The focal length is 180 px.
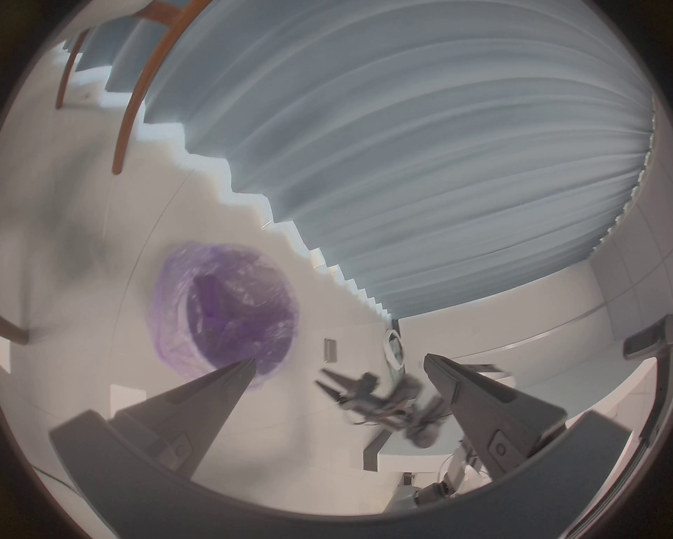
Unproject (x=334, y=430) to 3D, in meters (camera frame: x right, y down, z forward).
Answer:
(-0.005, 0.739, 0.669)

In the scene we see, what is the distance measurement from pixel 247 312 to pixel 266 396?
0.36 metres

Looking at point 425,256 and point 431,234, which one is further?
point 425,256

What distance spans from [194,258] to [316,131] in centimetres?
41.9

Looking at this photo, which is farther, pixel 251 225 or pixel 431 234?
pixel 431 234

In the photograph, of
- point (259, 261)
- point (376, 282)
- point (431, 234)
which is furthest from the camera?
point (376, 282)

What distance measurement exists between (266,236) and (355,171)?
1.343ft

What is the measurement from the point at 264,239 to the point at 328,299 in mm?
476

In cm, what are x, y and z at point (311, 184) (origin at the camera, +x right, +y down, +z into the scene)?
(-8.4, -30.4, 60.6)

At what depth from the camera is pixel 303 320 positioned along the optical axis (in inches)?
29.51

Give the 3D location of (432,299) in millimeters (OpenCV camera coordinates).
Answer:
(915, 279, 1585)

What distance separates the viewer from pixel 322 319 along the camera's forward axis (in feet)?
2.84

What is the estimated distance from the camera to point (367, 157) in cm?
51.2

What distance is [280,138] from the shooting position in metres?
0.44

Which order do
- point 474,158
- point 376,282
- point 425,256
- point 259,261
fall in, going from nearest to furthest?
point 259,261 → point 474,158 → point 425,256 → point 376,282

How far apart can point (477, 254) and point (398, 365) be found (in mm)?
1198

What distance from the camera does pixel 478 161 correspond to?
48.8 centimetres

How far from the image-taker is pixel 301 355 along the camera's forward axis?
665 millimetres

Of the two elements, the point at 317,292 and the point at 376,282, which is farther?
the point at 376,282

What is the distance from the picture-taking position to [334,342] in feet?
2.95

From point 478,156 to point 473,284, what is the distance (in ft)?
3.98

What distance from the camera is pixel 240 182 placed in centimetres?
52.4

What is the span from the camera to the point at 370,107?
0.34 m
